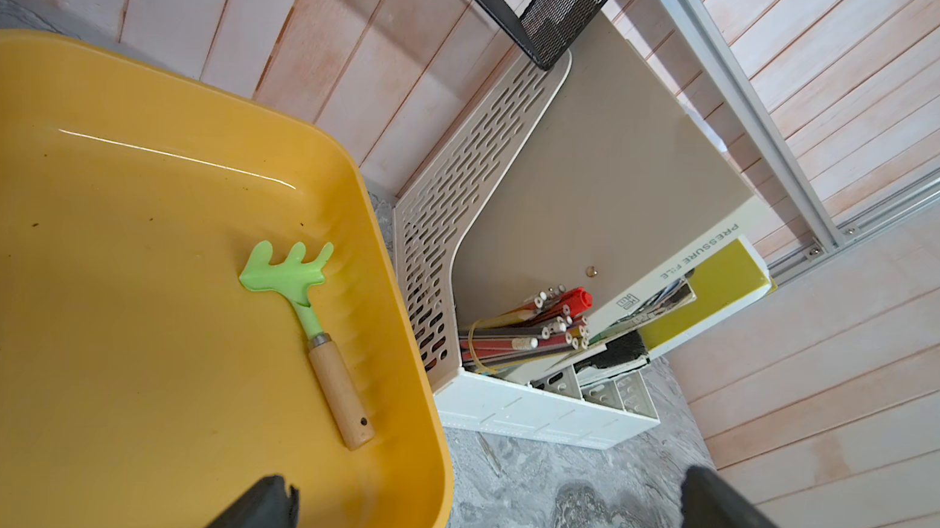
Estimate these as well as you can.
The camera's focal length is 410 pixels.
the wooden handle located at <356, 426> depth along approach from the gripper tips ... 0.155 m
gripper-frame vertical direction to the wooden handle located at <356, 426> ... down
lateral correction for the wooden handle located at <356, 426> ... left
